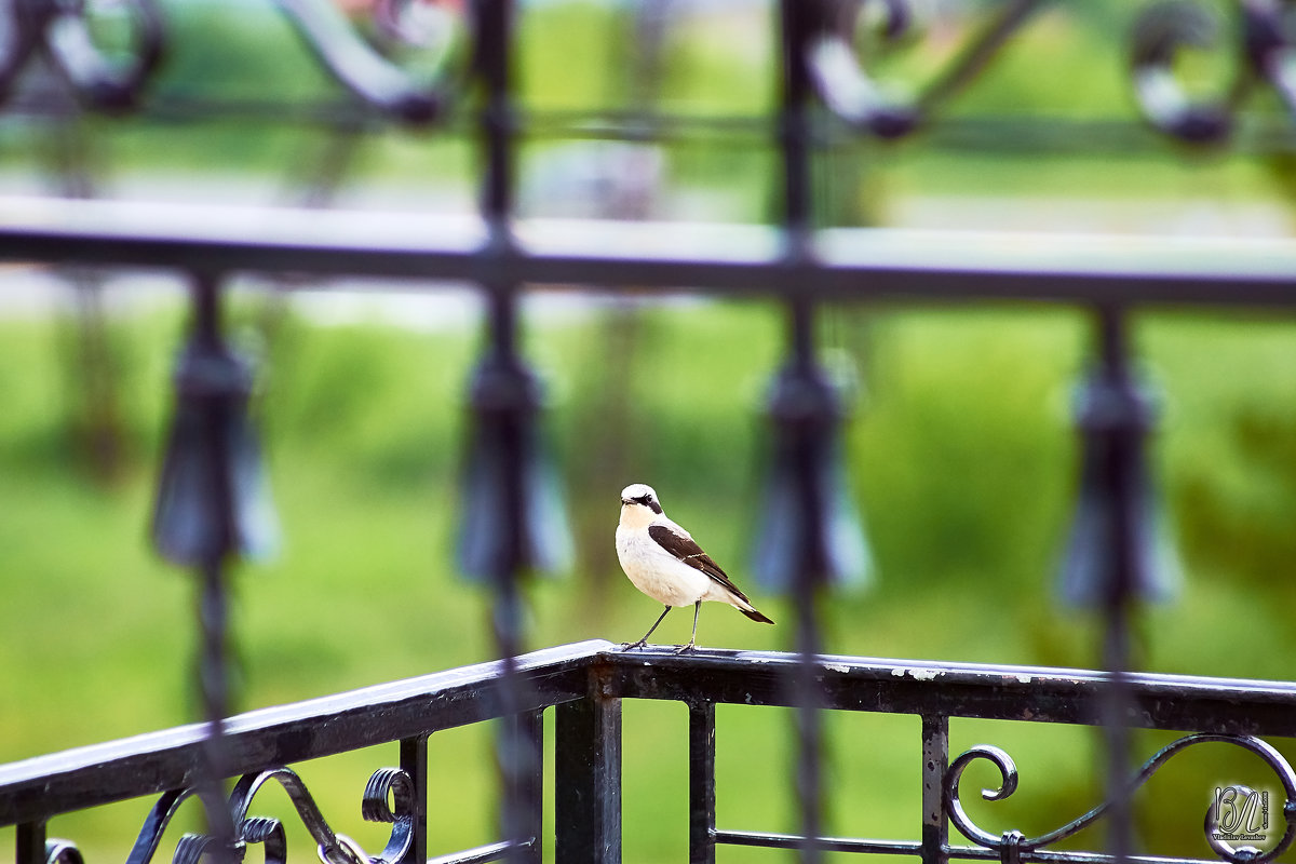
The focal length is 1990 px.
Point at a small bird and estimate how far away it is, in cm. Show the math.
Position in the image: (670, 563)
Endpoints: (621, 489), (765, 623)
Apparent span = √((765 - 621)² + (623 - 489)²) = 197 px
True span ≈ 14.3 cm
Distance = focal length · true span / apparent span = 1990 · 14.3 / 197 = 144.5 cm
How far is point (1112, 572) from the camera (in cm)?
71.6
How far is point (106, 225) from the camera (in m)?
0.72
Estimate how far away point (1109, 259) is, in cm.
70.6
